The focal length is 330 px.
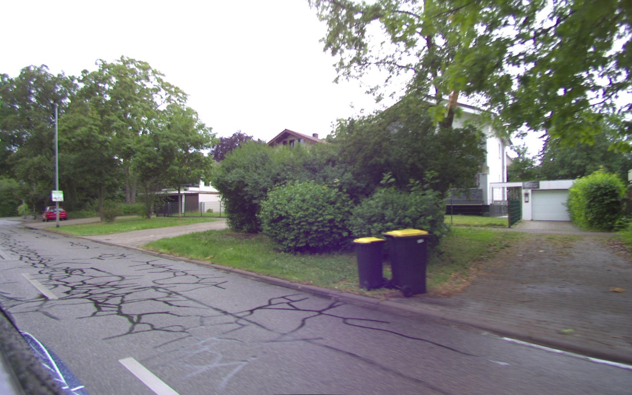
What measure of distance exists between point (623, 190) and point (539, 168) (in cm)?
3860

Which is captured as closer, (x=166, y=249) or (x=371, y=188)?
(x=371, y=188)

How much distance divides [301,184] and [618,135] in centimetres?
860

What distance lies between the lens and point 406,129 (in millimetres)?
9282

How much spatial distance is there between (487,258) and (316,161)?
5469 millimetres

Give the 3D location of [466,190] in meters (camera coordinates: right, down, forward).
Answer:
(4.85, -0.18, 10.24)

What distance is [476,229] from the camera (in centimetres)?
1381

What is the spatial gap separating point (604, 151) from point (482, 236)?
42043 millimetres

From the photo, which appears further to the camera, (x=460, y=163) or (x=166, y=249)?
(x=166, y=249)

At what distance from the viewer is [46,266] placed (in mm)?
8183

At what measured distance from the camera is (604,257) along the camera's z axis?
814cm

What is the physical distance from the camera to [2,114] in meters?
33.9

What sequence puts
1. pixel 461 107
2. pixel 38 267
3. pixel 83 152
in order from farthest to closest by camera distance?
1. pixel 83 152
2. pixel 38 267
3. pixel 461 107

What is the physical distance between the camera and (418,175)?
10.1 meters

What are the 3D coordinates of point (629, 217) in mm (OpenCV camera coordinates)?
(10954, 713, 11286)

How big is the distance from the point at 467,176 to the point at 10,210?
83697mm

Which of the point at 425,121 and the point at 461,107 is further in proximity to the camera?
the point at 425,121

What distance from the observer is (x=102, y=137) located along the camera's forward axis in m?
24.1

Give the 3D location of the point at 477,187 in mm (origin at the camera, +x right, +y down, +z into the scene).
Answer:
(4746, -251, 9361)

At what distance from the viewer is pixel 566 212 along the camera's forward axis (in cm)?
2201

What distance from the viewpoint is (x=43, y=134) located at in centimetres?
3233

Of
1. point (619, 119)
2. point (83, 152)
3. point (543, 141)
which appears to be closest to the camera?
point (619, 119)

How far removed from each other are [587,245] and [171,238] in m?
15.5
